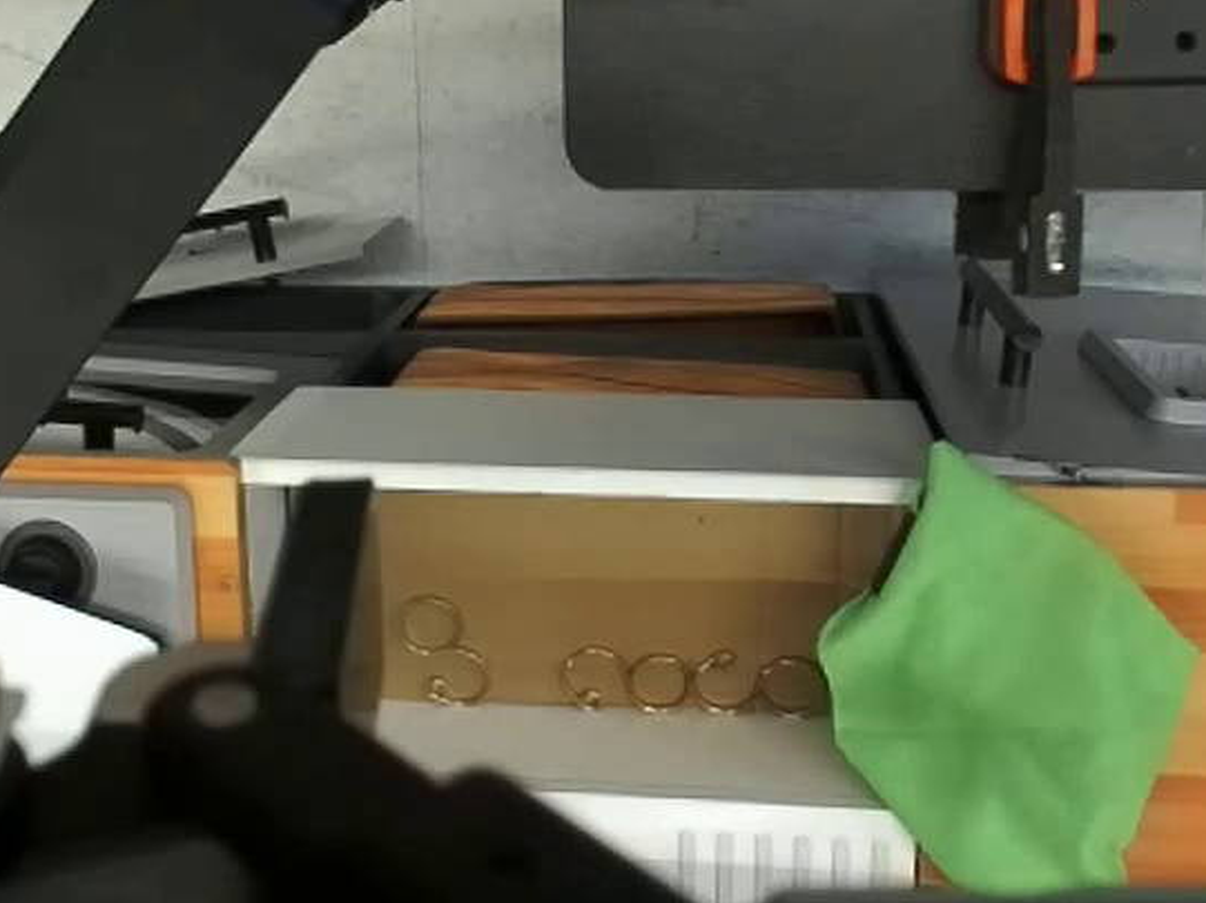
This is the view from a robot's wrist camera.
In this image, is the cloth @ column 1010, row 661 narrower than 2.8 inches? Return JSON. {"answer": false}
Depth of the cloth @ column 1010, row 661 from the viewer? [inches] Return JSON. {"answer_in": 29.8}
